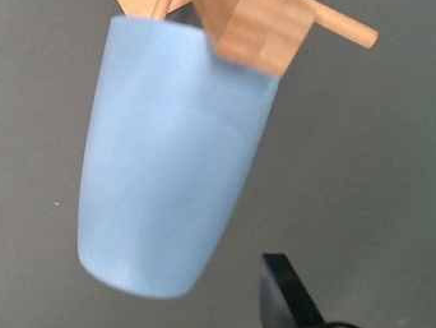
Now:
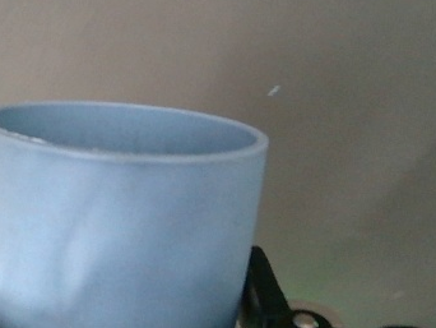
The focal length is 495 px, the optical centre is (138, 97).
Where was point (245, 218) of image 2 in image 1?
moved
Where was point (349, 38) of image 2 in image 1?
hidden
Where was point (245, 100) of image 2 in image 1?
hidden
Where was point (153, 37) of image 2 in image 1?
[30, 234]
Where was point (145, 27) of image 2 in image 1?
[23, 226]
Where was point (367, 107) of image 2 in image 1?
[218, 286]
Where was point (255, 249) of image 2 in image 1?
on the gripper
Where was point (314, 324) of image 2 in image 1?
on the gripper
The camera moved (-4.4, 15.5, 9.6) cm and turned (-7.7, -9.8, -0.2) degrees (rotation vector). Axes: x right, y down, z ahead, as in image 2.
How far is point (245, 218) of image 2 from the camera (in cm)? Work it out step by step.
Match in image 1: it moved, so can't triangulate
Depth ≈ 12.1 cm
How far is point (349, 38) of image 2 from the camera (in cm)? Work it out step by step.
Match in image 1: hidden, so can't triangulate
Depth ≈ 53.0 cm
